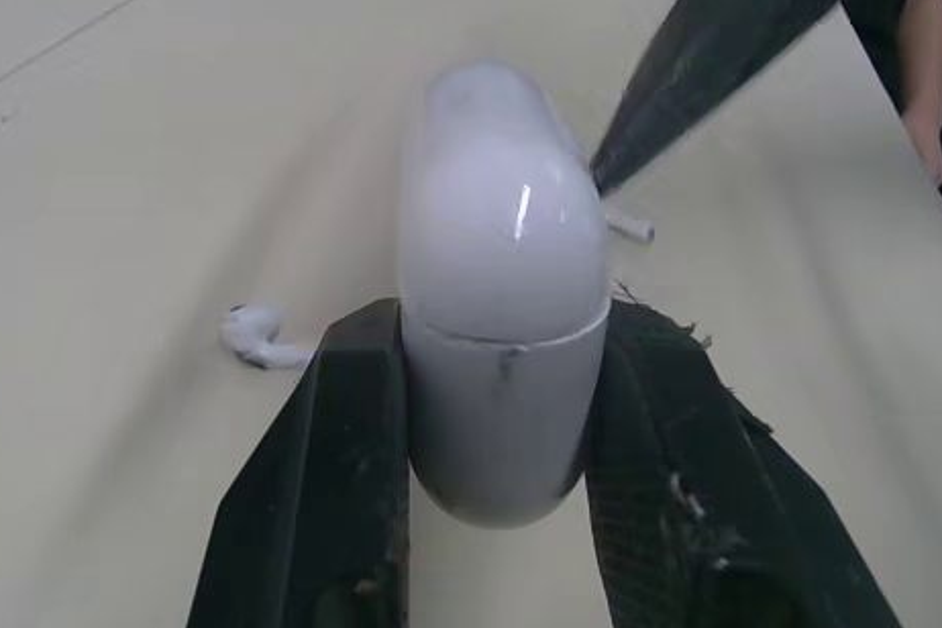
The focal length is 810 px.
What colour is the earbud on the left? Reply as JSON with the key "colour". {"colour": "white"}
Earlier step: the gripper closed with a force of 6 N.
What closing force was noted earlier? 6 N
Before I go further, how long is the earbud case at (496, 213)? 5.2 centimeters
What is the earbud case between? It is held between the two jaws of the gripper.
Estimate the distance between the camera and the earbud case at (496, 213). 7.2 centimeters
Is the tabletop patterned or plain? The tabletop is plain, with no printed pattern.
